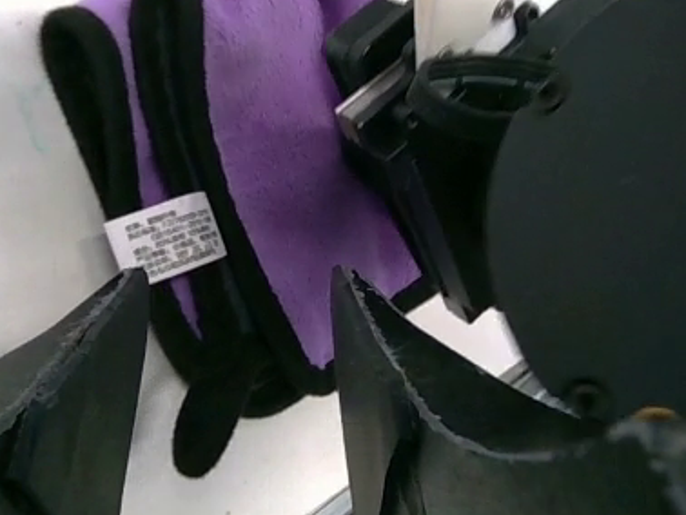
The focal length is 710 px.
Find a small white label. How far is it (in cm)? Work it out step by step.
Pixel: (169, 238)
Opposite edges: (116, 257), (215, 223)
Size in the image = √((215 - 116)² + (257 - 223)²) = 105 px
Actual size ≈ 3.1 cm
Distance from the camera = focal length × actual size / size in the image = 710 × 3.1 / 105 = 21.0 cm
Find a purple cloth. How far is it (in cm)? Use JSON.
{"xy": [311, 216], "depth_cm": 25.1}
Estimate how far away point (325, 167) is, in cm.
25.8
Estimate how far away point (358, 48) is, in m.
0.164
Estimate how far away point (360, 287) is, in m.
0.130
